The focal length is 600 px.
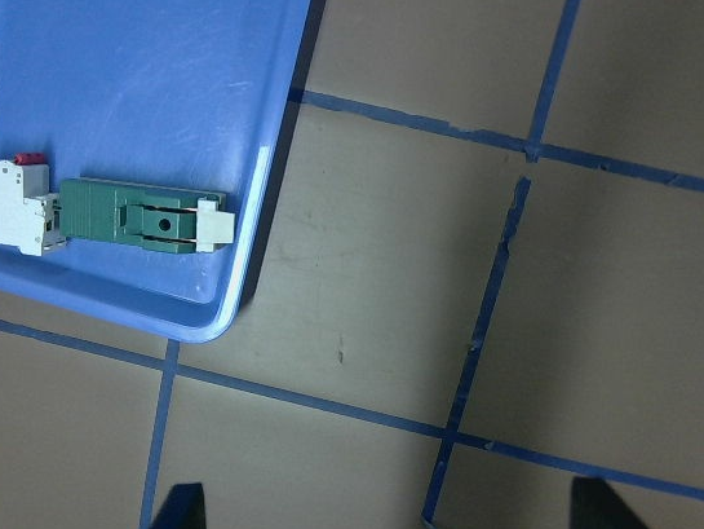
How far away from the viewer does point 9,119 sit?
0.468 metres

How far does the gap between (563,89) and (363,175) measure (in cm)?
15.6

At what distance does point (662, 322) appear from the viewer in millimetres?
466

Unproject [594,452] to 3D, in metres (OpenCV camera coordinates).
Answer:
(0.198, 0.153, 0.491)

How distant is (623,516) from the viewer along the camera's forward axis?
124 millimetres

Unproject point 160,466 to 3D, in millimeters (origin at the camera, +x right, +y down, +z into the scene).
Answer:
(-169, 179, 523)

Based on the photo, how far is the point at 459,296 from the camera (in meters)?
0.473

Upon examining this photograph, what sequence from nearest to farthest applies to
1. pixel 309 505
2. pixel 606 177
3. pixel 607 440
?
pixel 606 177
pixel 607 440
pixel 309 505

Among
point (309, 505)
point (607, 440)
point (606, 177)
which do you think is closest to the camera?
point (606, 177)

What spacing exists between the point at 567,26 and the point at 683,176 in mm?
138

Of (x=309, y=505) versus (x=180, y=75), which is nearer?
(x=180, y=75)

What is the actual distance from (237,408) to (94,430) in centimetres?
13.2

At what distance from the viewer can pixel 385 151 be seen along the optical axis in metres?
0.455

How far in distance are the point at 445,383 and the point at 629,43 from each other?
0.285 metres

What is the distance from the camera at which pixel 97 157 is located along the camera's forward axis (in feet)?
1.538

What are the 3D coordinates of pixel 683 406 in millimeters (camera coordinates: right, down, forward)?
(263, 113, 478)

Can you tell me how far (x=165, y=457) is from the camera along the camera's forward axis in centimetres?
52.0

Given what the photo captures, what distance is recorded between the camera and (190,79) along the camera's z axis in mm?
452

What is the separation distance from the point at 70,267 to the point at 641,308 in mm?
456

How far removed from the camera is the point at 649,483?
0.493 m

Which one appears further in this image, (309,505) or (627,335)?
(309,505)

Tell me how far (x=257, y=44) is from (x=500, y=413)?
0.344m

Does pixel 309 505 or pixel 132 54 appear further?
pixel 309 505
